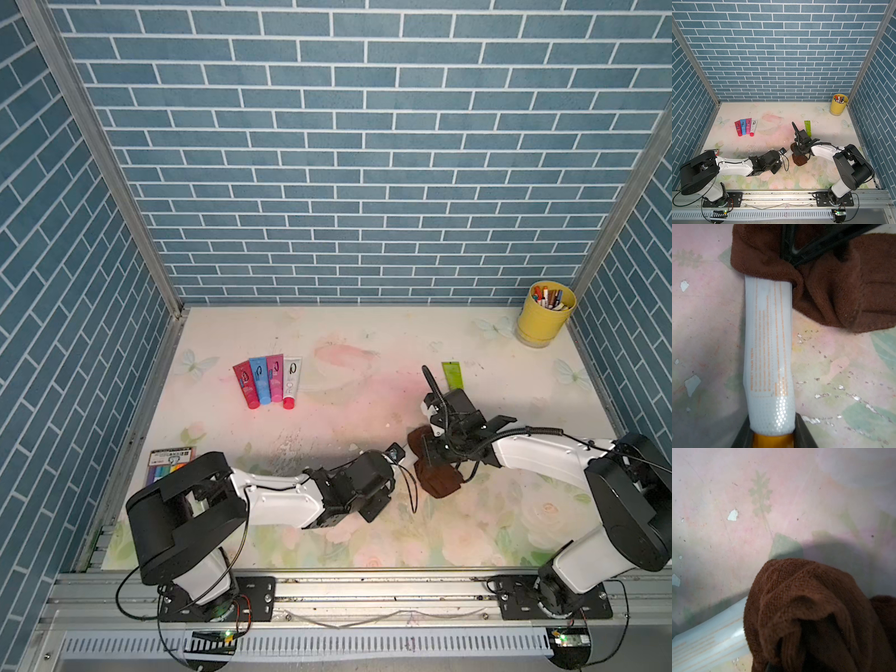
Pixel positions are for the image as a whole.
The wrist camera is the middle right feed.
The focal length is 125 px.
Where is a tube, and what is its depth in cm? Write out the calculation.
Position in the image: (768, 350)
Edge pixels: (766, 279), (770, 436)
Size in pixels = √((770 - 766)² + (436 - 279)²) = 157 px
Actual size ≈ 10.2 cm
Depth = focal length · actual size / size in pixels = 125 · 10.2 / 157 = 8.1 cm
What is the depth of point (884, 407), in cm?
9.4
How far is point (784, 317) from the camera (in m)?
0.096
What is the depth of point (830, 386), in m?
0.099
